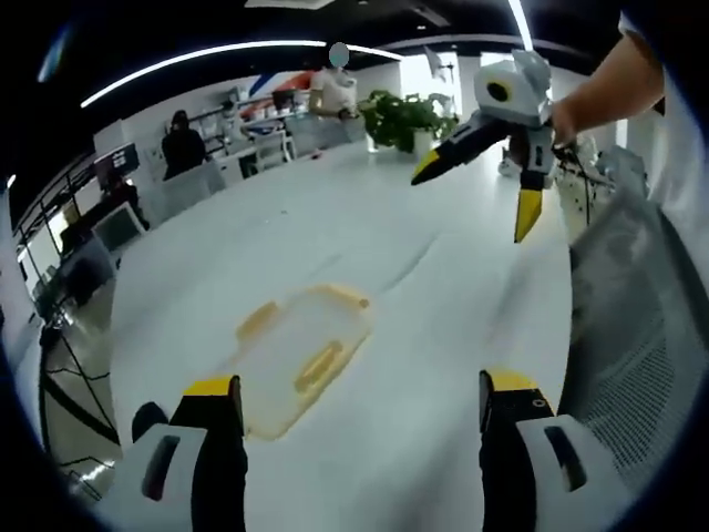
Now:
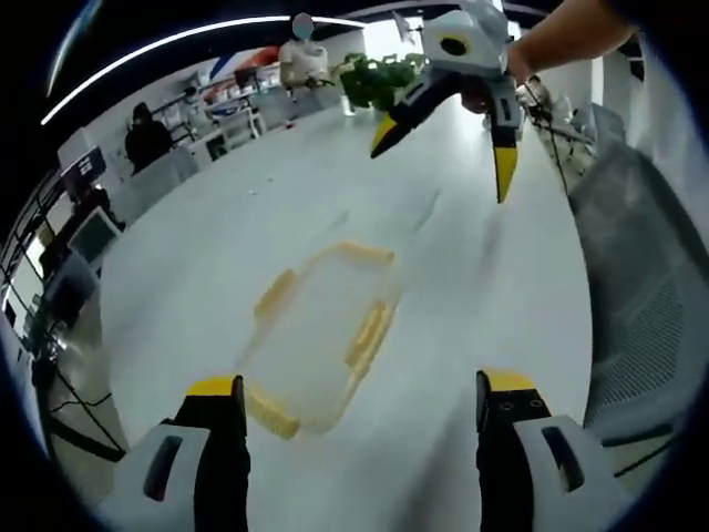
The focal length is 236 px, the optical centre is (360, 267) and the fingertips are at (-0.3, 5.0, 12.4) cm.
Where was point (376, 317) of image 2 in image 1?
[327, 357]
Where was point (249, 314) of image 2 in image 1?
[233, 333]
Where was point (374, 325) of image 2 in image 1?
[325, 363]
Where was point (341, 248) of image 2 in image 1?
[323, 290]
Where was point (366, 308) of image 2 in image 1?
[323, 347]
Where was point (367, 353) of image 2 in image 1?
[316, 384]
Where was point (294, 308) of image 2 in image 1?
[271, 336]
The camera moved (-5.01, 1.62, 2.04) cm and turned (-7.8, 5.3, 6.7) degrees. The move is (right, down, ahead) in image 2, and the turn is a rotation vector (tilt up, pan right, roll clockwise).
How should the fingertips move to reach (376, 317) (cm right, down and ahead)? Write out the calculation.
Match in image 1: (327, 357)
Lens distortion: small
Corrected for the turn = (327, 357) rotated by (7.8, -5.3, -6.7) degrees = (315, 327)
Shift in x = 315 - 376 = -61 px
Pixels from centre = 315 - 360 = -45 px
Depth = (focal length · move right - pixels from centre · move ahead) / shift = (236 · (-5.01) - (-45) · 2.04) / (-61) = (-1182.36 - (-91.8)) / (-61) = -1090.56 / (-61) = 17.9 cm
Right of the camera = (x - centre x) · depth / focal length = (376 - 360) · 17.9 / 236 = 1.2 cm
Down from the camera = (y - centre y) · depth / focal length = (317 - 267) · 17.9 / 236 = 3.8 cm
Offset = (right, down, depth) - fingertips = (1.2, 3.8, 17.9) - (-0.3, 5.0, 12.4) = (1.5, -1.2, 5.5) cm
Between the fingers? no
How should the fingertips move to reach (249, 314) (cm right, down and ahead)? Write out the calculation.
Match in image 1: (233, 333)
Lens distortion: too large to triangulate
Depth by eye ≈ 22.9 cm
Right of the camera ≈ -11.8 cm
Down from the camera ≈ 5.0 cm
Offset = (right, down, depth) - fingertips = (-11.8, 5.0, 22.9) - (-0.3, 5.0, 12.4) = (-11.5, 0.0, 10.5) cm
Between the fingers? no
